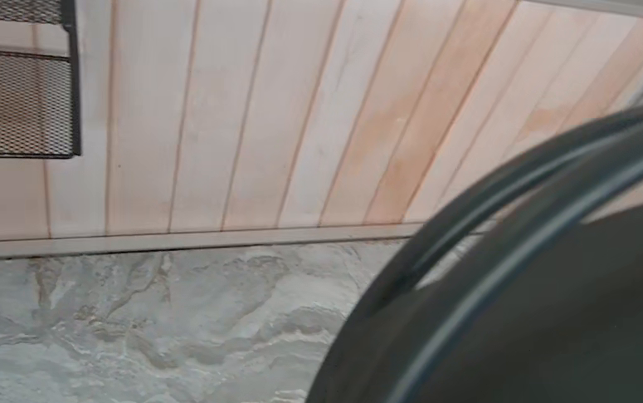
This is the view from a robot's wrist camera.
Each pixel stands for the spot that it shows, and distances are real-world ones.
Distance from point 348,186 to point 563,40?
~12.3 inches

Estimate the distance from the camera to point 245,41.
~22.0 inches

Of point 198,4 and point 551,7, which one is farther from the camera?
point 551,7

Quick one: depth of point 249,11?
~21.2 inches

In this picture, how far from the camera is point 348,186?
~30.1 inches

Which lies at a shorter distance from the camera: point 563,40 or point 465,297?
point 465,297

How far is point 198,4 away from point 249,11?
~1.9 inches

